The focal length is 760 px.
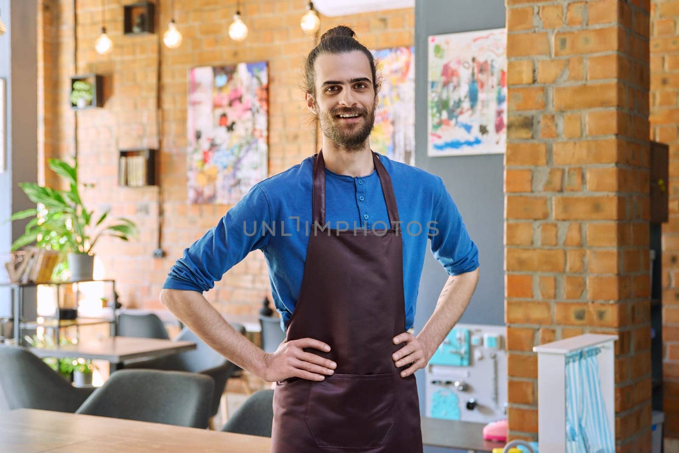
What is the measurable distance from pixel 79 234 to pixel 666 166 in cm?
345

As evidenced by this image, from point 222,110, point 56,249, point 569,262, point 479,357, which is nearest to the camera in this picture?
point 569,262

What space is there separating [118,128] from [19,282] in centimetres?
259

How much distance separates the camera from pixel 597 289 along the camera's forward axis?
2.37 metres

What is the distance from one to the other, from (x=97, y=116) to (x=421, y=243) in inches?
226

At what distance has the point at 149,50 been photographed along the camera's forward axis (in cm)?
654

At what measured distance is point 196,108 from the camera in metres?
6.27

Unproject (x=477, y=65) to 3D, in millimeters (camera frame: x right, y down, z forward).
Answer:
(636, -743, 3518)

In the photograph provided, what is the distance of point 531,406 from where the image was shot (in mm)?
2436

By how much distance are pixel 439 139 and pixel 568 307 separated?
4.50 ft

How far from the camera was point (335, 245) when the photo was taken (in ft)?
5.03

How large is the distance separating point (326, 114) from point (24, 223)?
15.3ft

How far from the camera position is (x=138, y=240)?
6.54 metres

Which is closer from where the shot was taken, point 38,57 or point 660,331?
point 660,331

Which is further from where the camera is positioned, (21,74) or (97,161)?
(97,161)

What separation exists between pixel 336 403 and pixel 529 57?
1.43 meters

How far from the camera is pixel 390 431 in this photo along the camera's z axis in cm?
153

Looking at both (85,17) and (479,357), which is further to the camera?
(85,17)

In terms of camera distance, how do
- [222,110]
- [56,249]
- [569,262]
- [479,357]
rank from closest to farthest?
[569,262] < [479,357] < [56,249] < [222,110]

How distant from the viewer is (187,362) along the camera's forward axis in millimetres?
4590

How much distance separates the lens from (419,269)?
167 centimetres

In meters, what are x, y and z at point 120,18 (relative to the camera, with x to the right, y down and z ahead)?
(-1.92, -1.82, 6.68)

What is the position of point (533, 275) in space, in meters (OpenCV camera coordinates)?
(0.62, 0.16, 2.44)
